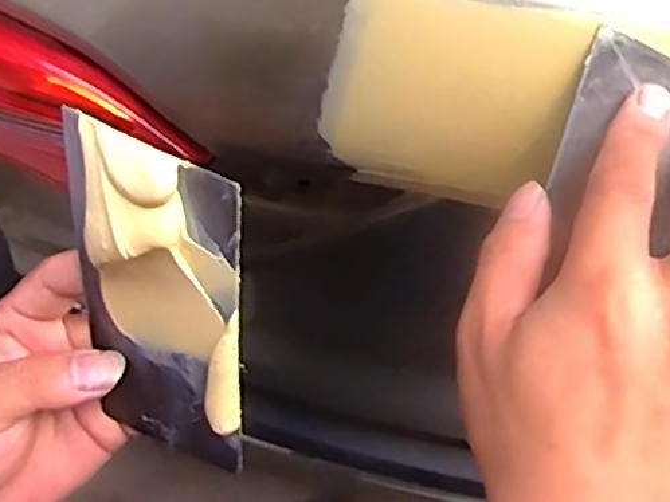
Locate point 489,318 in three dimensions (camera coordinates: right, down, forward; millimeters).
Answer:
(50, 22, 249)

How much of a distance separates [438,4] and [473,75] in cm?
3.0

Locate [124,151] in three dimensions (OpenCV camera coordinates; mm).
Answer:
(-70, -33, 258)

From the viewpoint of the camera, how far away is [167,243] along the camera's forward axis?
26.6 centimetres

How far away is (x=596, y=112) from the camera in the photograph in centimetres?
26.8

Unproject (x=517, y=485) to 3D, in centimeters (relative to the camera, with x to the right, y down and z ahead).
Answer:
(5.6, 7.1, 23.2)

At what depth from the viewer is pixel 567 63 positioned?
27.3 centimetres

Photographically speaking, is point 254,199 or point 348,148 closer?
point 348,148

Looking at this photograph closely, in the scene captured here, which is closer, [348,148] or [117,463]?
[348,148]

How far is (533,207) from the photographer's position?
0.874 feet

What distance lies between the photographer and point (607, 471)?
22.2 cm

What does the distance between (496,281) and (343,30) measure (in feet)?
0.362

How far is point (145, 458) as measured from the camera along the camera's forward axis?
1.433 meters

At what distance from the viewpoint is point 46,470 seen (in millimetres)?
335

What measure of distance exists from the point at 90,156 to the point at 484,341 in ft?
0.489

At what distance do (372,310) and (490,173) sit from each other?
12.55 inches

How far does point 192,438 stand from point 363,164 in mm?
133

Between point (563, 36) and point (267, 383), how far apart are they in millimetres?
481

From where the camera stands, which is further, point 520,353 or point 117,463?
point 117,463

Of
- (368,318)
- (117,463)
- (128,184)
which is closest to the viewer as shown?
(128,184)

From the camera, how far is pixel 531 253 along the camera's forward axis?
25.7 centimetres

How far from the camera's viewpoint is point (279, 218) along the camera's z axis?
0.410 m

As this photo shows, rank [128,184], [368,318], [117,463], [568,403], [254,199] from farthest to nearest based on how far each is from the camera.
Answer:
[117,463]
[368,318]
[254,199]
[128,184]
[568,403]
